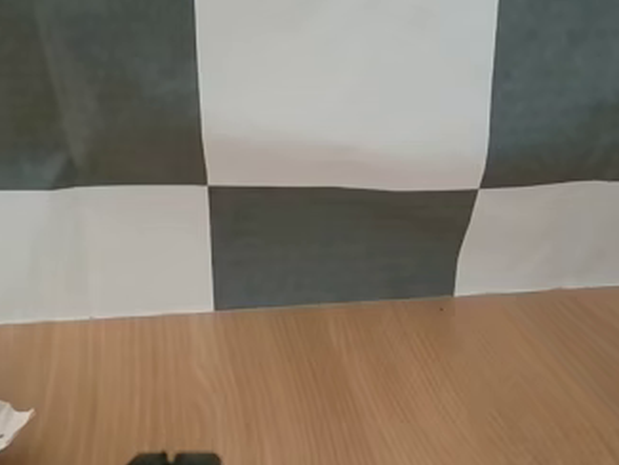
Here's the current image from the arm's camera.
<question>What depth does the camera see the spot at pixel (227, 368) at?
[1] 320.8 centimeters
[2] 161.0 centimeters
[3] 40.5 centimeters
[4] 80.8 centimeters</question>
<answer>[3] 40.5 centimeters</answer>
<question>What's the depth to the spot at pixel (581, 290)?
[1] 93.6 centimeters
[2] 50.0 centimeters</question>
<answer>[2] 50.0 centimeters</answer>
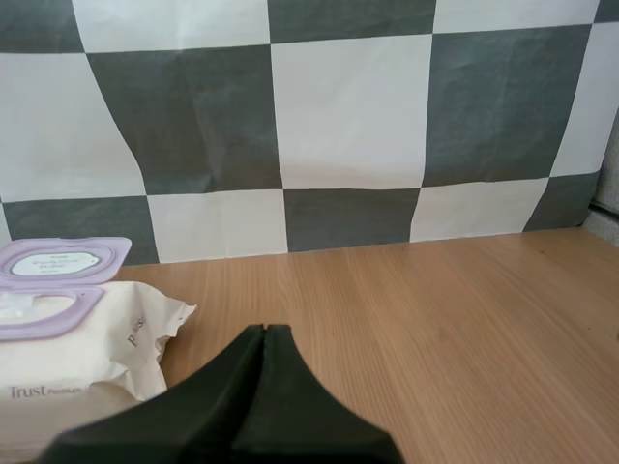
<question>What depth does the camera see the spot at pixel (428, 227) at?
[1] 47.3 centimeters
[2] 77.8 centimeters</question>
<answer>[1] 47.3 centimeters</answer>
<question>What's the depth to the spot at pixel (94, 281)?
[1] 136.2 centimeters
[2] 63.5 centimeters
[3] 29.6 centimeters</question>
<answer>[3] 29.6 centimeters</answer>
